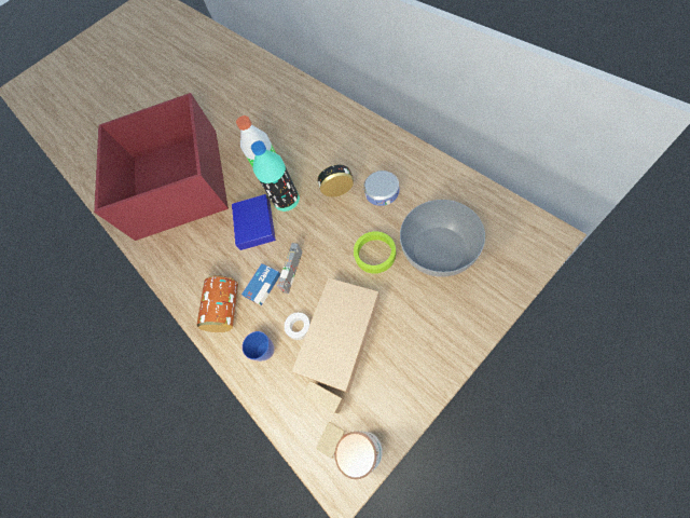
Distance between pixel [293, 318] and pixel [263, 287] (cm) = 10.7 centimeters
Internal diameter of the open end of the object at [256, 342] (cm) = 5.4 centimeters
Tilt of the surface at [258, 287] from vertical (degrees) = 90°
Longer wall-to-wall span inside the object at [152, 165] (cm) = 28.2 centimeters
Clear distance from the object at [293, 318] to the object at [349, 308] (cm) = 0.7 centimeters
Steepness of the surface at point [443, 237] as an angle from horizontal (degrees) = 0°
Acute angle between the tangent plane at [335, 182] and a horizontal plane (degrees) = 89°
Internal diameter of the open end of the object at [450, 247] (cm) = 16.7 centimeters
